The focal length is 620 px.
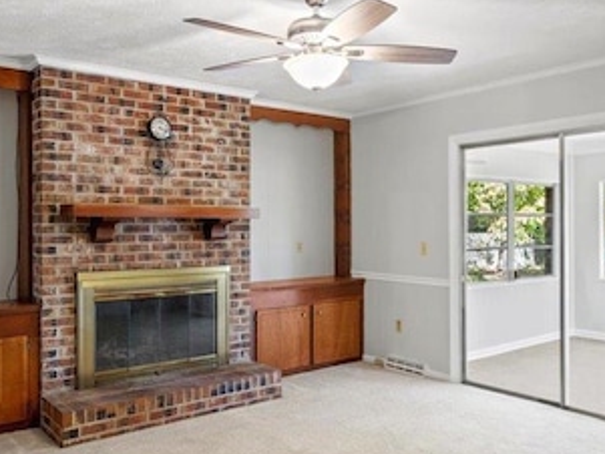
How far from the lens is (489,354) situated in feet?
19.4

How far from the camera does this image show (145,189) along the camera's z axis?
4.60 meters

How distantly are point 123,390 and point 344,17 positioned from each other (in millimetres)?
2904

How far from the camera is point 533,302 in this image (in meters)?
6.37

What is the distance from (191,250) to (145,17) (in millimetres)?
2009

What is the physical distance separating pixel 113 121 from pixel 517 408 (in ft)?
11.6

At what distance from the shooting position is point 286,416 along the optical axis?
424 centimetres

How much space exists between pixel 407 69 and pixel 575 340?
153 inches

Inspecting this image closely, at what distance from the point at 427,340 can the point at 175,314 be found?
7.11ft

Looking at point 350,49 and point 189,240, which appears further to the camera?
point 189,240

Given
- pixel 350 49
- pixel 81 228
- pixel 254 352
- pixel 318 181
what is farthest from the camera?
pixel 318 181

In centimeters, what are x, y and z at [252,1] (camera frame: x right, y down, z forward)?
(-24, -109, 300)

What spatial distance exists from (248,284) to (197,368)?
2.59 ft

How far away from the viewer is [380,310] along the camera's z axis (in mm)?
5807

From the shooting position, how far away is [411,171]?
5509mm

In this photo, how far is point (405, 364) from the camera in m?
5.51

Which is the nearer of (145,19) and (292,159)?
(145,19)

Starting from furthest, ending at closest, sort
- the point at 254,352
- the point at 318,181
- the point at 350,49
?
the point at 318,181 > the point at 254,352 > the point at 350,49

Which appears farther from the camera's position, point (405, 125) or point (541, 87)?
point (405, 125)

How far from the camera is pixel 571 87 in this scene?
14.0 ft

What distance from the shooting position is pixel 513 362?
18.8 ft

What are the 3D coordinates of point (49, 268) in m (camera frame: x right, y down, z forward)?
(-1.67, 0.27, 4.17)

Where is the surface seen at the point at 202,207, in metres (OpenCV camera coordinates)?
(-0.74, -0.14, 4.63)
